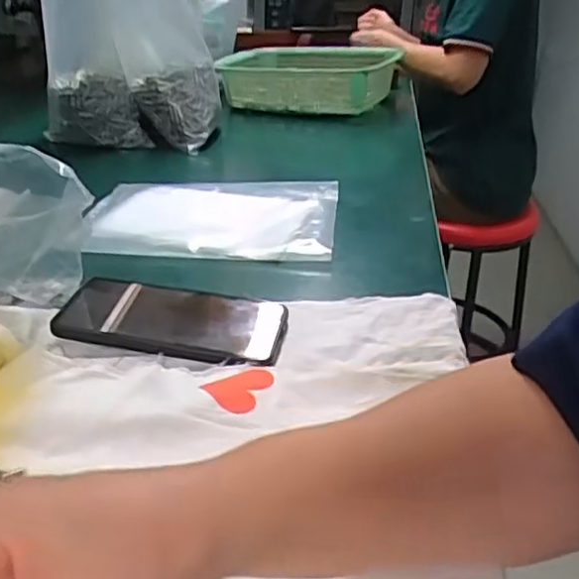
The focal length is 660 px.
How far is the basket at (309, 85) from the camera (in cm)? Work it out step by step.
Edges: (214, 66), (396, 66)
Actual span across the view ~ 31.1 cm
Span in the image = 396 - 214 = 182 px
Distance = focal length * actual span / span in the image = 660 * 31.1 / 182 = 112.8 cm
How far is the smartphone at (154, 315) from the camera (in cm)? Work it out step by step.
Edges: (61, 308), (283, 339)
Actual span across the view ~ 16.5 cm
Span in the image = sqrt((283 - 61)**2 + (339 - 308)**2) = 224 px
Distance = focal length * actual span / span in the image = 660 * 16.5 / 224 = 48.6 cm
